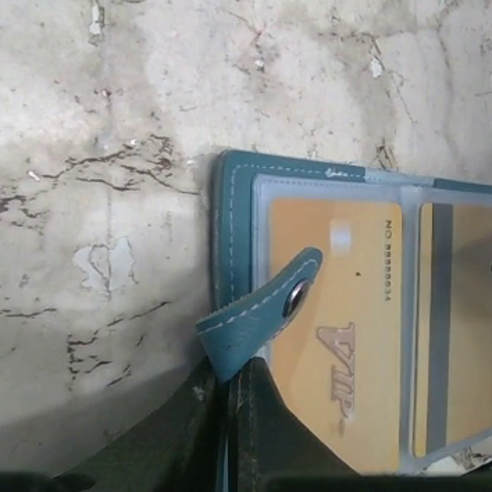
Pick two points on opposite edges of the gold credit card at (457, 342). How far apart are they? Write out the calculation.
Physical span ≈ 9.1 cm
Endpoints: (454, 442), (462, 206)
Apparent span = √((462 - 454)² + (442 - 206)²) = 236 px
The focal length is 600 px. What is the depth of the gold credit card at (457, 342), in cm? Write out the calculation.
Depth = focal length × physical span / apparent span = 600 × 9.1 / 236 = 23.1 cm
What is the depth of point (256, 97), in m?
0.16
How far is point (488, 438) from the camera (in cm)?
26.7
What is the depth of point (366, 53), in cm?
18.8
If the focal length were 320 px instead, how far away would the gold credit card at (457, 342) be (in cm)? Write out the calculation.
Depth = focal length × physical span / apparent span = 320 × 9.1 / 236 = 12.3 cm
